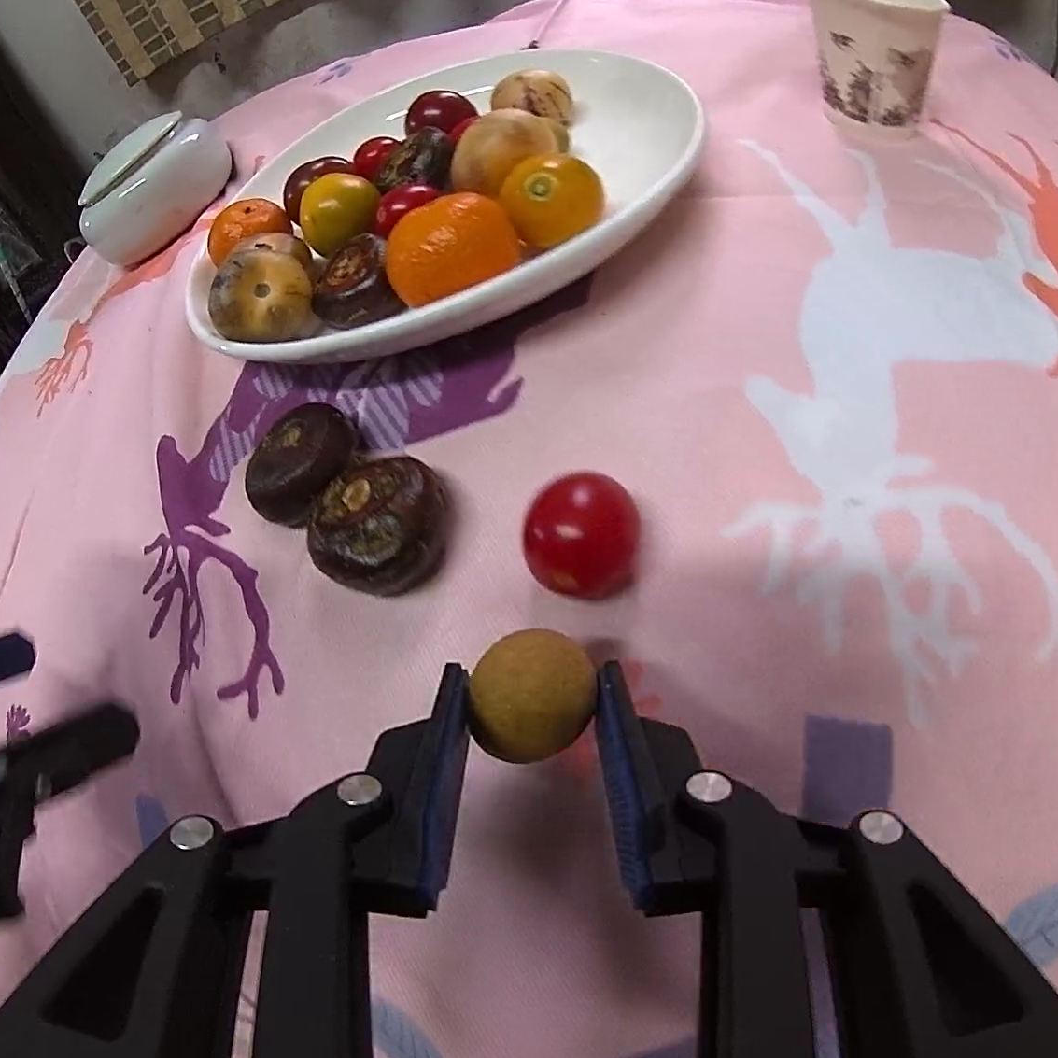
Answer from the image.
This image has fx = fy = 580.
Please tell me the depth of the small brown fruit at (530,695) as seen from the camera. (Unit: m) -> 0.11 m
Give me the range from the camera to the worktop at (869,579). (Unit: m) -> 0.13 m
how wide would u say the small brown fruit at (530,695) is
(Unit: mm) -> 26 mm
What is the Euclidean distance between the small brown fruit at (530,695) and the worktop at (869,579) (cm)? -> 9 cm
